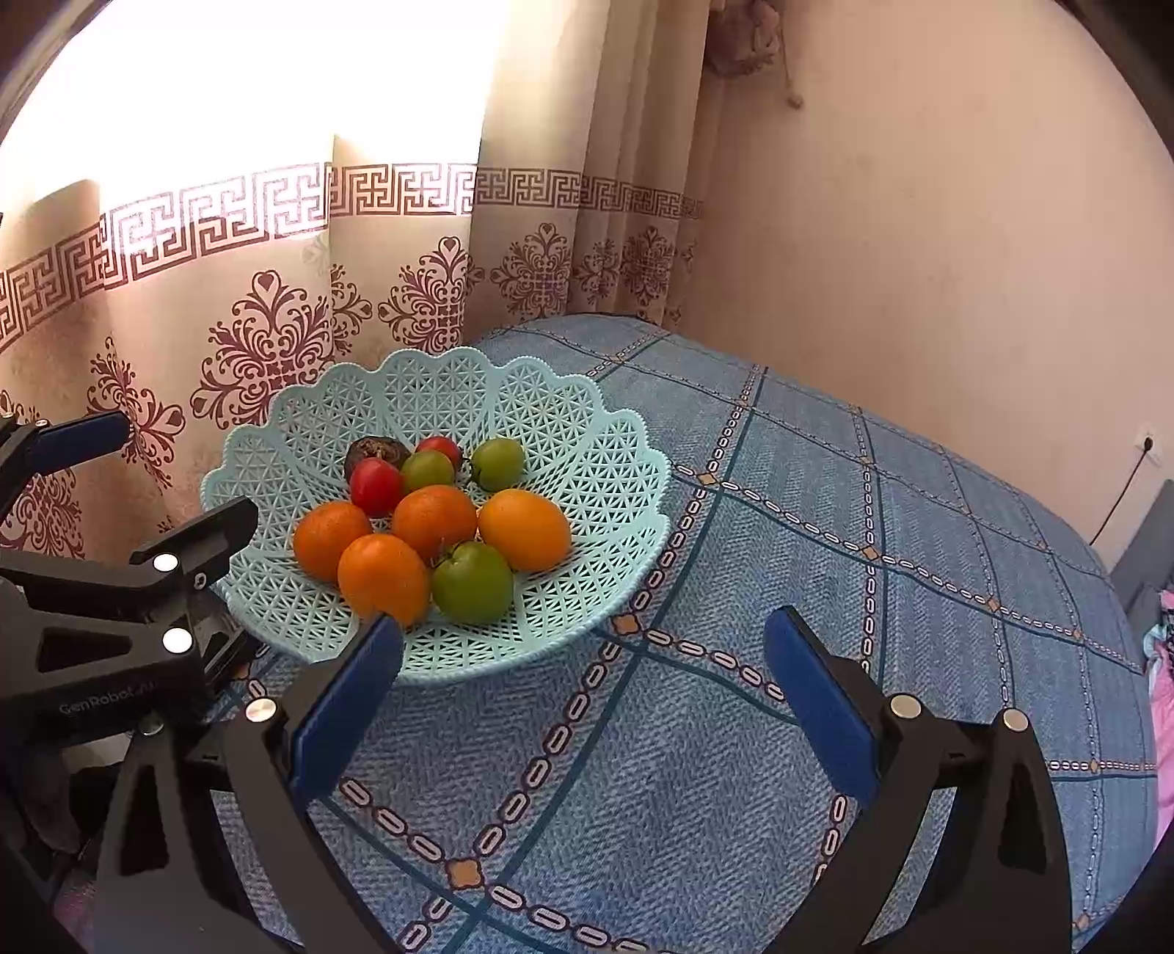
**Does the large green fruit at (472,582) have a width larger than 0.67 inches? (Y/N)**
Y

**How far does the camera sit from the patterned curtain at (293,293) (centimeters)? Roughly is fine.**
23 centimeters

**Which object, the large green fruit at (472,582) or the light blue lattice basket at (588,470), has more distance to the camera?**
The light blue lattice basket

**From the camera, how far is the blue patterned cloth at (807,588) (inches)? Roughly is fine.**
9 inches

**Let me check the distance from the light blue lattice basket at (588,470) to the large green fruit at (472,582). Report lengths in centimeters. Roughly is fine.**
10 centimeters

